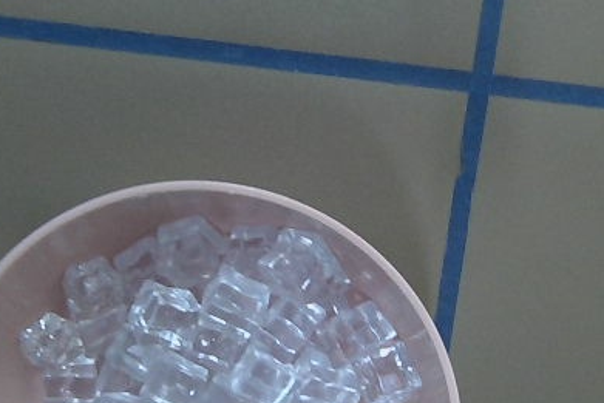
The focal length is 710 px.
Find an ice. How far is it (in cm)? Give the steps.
Position in the image: (48, 342)
Edges: (25, 354), (77, 329)
Size in the image = sqrt((77 - 25)**2 + (354 - 329)**2) = 58 px
Actual size ~ 2.4 cm
Distance from the camera = focal length * actual size / size in the image = 710 * 2.4 / 58 = 29.4 cm
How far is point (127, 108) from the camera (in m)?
0.350
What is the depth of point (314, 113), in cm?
35.1
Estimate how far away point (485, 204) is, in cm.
35.6
